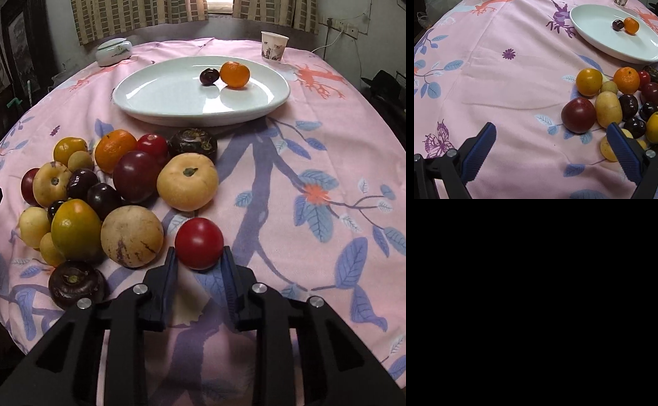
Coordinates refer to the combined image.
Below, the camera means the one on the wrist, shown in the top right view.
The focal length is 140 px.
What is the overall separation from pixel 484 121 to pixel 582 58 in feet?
0.605

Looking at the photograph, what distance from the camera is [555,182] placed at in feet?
0.423

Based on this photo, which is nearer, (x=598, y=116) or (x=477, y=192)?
(x=477, y=192)

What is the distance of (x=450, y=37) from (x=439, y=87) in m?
0.158

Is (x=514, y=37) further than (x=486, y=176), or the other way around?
(x=514, y=37)

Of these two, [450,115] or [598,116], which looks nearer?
[598,116]

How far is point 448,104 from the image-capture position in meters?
0.187

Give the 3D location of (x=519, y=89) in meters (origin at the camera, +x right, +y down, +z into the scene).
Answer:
(-0.024, -0.014, 0.206)

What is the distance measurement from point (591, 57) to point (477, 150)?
0.234 m

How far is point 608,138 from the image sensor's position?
0.337 feet

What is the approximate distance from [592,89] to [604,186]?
4.73 inches

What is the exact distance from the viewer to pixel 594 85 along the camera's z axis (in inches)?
6.88

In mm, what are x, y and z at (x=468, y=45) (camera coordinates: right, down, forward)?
(-146, -110, 267)

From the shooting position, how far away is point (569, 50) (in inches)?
9.51

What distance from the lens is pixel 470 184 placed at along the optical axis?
128mm

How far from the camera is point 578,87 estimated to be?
189 millimetres

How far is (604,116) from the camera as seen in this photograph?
0.150 m
